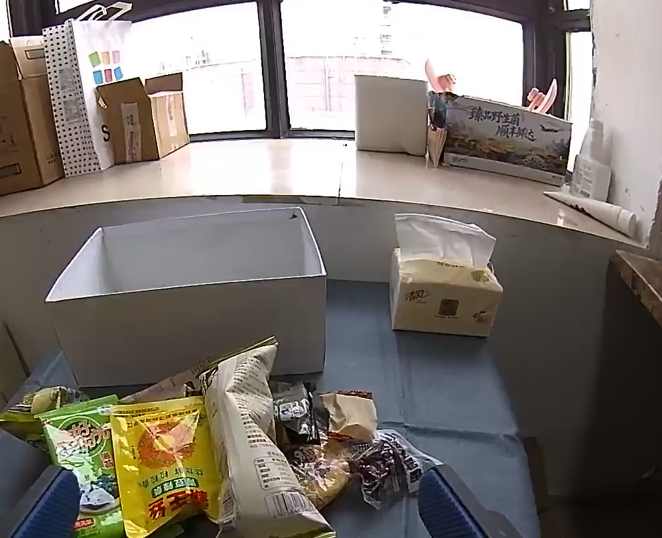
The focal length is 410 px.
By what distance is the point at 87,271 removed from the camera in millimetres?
454

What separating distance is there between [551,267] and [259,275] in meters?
0.464

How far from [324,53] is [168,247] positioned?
29.86 inches

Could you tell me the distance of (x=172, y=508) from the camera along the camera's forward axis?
0.223m

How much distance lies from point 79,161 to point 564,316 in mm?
1061

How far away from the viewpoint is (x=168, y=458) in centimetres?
25.5

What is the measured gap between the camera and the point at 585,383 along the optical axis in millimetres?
682

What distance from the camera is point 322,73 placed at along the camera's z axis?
103.2 cm

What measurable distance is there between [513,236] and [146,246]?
540 mm

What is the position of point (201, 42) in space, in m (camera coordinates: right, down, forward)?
(-0.316, -0.661, 0.991)

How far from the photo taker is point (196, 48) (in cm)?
99.8

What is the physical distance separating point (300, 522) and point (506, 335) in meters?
0.560

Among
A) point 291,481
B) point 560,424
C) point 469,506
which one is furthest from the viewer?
point 560,424

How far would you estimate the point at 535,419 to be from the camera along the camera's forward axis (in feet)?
2.418

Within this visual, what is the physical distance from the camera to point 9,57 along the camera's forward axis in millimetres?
615

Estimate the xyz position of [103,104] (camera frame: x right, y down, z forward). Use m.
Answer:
(-0.504, -0.422, 0.811)

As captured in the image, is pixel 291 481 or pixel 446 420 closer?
pixel 291 481

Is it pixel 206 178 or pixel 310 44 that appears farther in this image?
pixel 310 44

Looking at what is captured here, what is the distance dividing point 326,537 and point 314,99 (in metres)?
1.071

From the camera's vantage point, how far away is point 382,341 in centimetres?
49.6

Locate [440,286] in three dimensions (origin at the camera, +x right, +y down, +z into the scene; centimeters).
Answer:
(13.3, 1.7, 48.1)

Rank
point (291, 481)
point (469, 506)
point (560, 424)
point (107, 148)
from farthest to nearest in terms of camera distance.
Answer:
1. point (107, 148)
2. point (560, 424)
3. point (291, 481)
4. point (469, 506)

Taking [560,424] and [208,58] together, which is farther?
[208,58]
